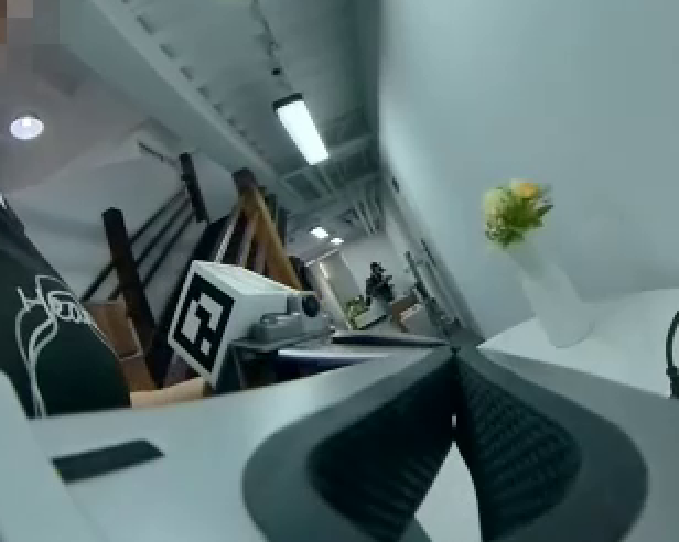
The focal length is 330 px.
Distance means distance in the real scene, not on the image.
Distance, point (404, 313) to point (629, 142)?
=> approx. 4.1 m
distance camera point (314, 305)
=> approx. 0.3 m
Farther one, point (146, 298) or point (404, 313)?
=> point (404, 313)
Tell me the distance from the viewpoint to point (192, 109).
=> approx. 1.9 m
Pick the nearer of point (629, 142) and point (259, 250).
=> point (629, 142)
